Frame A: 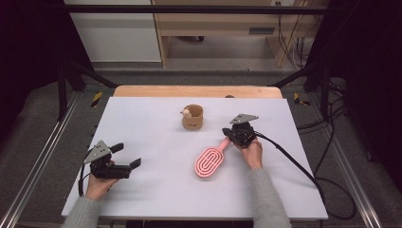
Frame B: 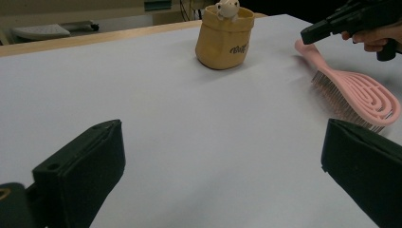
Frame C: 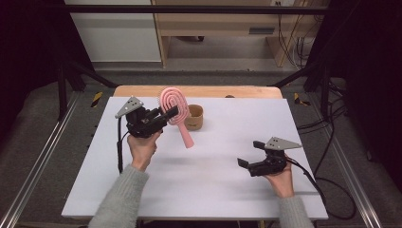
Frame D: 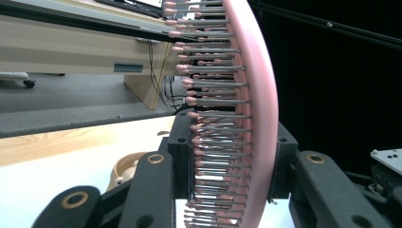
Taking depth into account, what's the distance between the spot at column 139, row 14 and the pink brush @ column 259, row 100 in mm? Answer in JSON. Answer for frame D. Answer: {"result_mm": 1569}
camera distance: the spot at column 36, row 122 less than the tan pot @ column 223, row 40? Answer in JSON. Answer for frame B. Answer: {"result": true}
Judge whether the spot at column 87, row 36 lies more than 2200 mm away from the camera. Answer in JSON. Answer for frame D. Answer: {"result": false}
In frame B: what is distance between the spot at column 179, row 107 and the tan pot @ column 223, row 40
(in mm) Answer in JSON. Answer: {"result_mm": 121}
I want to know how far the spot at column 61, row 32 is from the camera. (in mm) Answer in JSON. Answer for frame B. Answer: {"result_mm": 1568}
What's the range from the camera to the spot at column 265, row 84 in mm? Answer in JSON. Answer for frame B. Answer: {"result_mm": 305}
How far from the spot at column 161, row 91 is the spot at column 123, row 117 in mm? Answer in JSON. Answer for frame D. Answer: {"result_mm": 401}
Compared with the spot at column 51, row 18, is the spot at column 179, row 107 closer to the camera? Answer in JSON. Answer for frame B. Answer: {"result": true}
